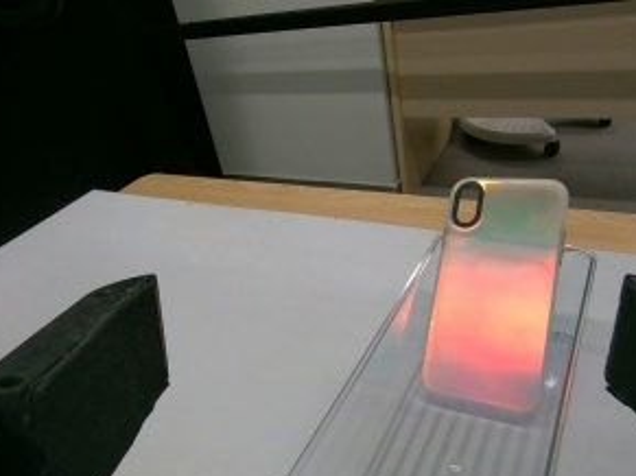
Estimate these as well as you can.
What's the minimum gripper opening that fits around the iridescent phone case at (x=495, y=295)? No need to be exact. around 7 cm
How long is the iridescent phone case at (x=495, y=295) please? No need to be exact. around 15 cm
